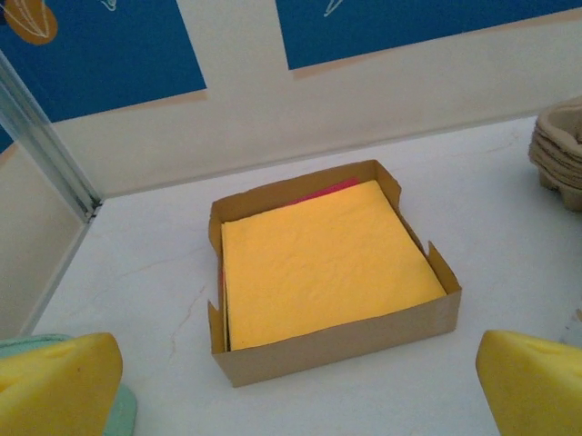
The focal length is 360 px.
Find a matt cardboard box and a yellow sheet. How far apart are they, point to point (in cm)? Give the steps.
Matt cardboard box: pixel (257, 363), depth ≈ 29.1 cm
Yellow sheet: pixel (332, 259), depth ≈ 37.6 cm
Difference in the image plane ≈ 10.3 cm
Depth difference = 37.6 - 29.1 = 8.5 cm
Distance = sqrt(difference in the image plane^2 + depth difference^2) = sqrt(10.3^2 + 8.5^2) = 13.4 cm
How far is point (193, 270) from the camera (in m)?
0.43
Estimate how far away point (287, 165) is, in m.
0.56
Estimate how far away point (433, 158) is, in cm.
50.4
